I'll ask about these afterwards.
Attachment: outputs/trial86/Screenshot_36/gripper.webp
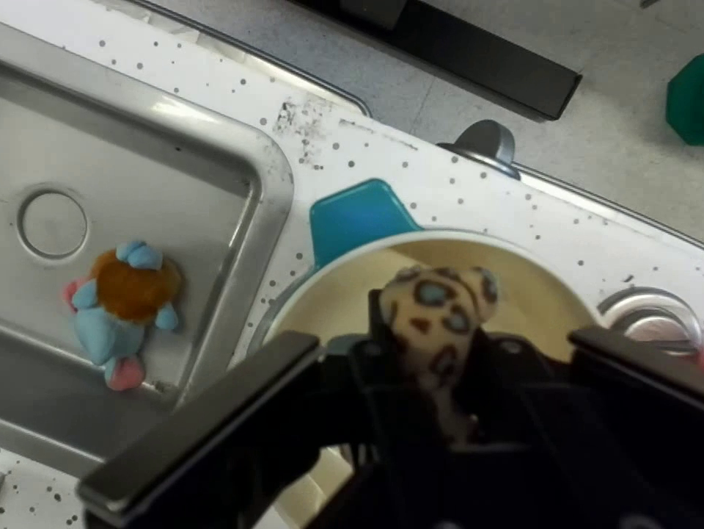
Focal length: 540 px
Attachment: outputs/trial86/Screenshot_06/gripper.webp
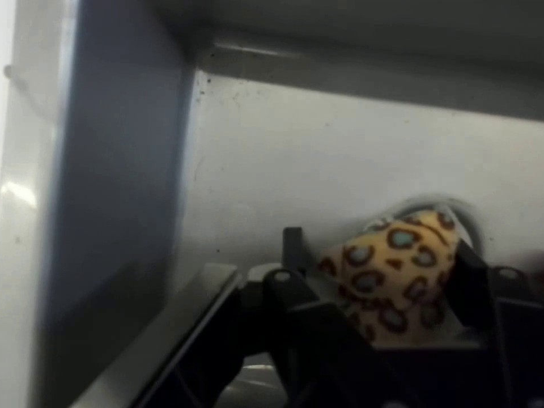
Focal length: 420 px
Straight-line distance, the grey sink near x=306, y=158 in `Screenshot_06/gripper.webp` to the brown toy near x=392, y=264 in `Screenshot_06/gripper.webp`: 2 in.
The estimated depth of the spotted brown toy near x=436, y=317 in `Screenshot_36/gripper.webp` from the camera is 5 in.
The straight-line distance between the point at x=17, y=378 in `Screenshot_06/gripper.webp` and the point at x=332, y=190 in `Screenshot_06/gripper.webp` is 5 in.
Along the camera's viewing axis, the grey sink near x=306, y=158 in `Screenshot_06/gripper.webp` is 6 in out.
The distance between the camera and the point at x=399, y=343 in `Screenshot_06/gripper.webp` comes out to 5 in.
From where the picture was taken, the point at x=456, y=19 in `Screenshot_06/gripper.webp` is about 5 in away.
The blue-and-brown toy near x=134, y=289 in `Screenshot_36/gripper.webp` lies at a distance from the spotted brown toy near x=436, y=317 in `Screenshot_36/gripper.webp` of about 8 in.
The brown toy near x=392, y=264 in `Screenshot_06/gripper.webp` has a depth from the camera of 5 in.
